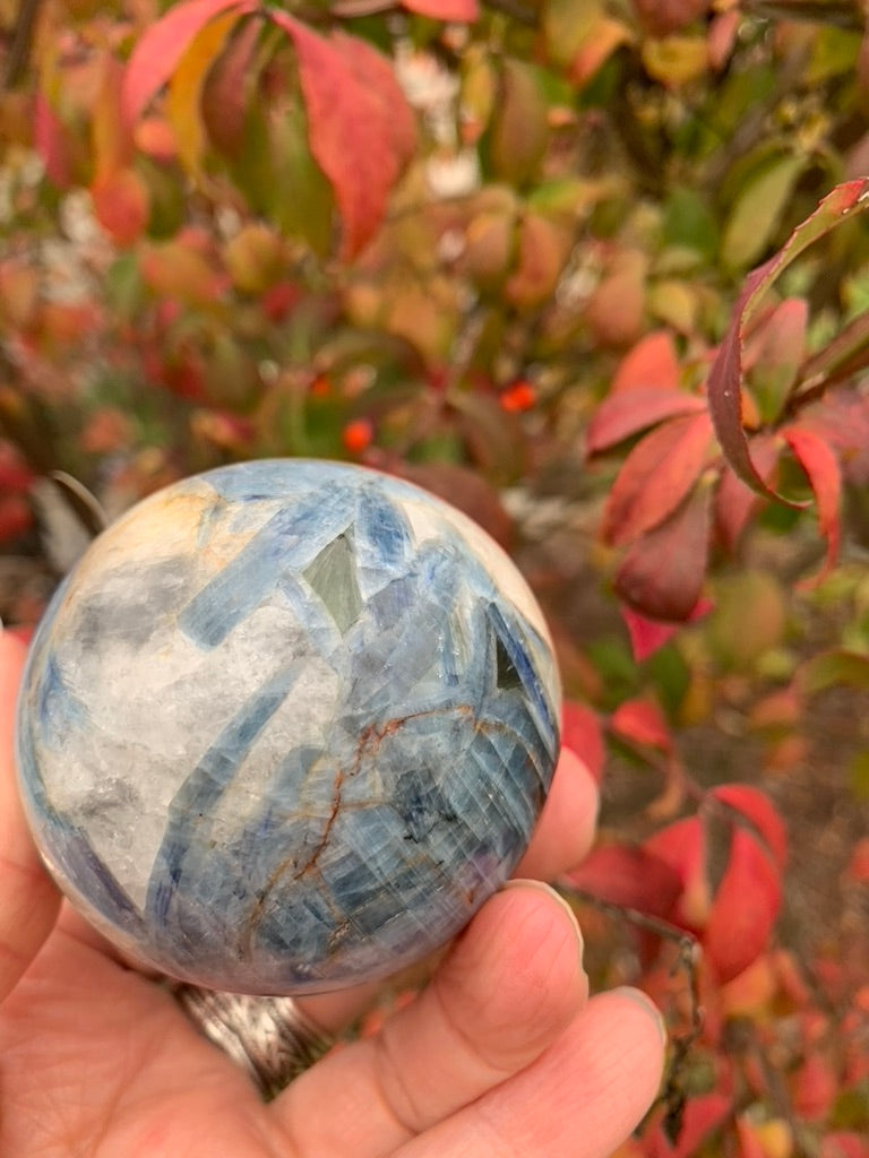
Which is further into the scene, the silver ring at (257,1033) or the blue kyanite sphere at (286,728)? silver ring
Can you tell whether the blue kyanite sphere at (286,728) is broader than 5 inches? Nope
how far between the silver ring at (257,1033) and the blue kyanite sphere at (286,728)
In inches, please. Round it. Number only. 3
